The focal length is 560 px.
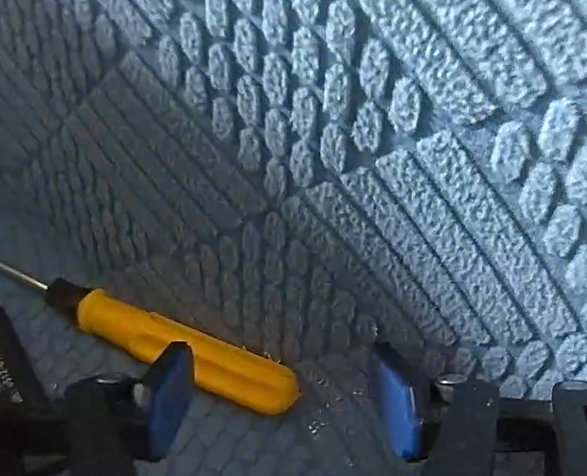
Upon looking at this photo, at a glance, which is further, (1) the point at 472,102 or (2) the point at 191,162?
(2) the point at 191,162

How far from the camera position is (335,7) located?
0.109m

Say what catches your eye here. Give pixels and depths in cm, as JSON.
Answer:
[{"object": "screwdriver", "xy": [222, 367], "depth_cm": 20.1}]

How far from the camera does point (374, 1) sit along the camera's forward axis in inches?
4.08

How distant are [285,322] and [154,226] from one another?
0.057 metres

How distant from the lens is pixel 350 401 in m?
0.196

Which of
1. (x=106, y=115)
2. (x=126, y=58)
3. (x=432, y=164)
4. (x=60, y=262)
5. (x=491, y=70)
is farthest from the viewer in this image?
(x=60, y=262)

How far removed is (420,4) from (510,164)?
3.7cm

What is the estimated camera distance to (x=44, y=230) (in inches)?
9.32

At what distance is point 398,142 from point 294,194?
3.8 centimetres

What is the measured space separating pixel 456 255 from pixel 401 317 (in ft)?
0.107

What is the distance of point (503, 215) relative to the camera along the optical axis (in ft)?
0.379

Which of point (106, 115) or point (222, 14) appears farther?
point (106, 115)

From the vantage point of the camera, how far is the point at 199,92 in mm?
144

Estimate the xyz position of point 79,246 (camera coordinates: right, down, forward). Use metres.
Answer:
(-0.093, 0.004, 0.231)

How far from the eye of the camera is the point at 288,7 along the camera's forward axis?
11.5 centimetres

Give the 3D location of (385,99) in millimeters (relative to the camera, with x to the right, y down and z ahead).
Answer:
(20, -30, 119)

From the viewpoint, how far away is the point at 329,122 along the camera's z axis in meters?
0.131
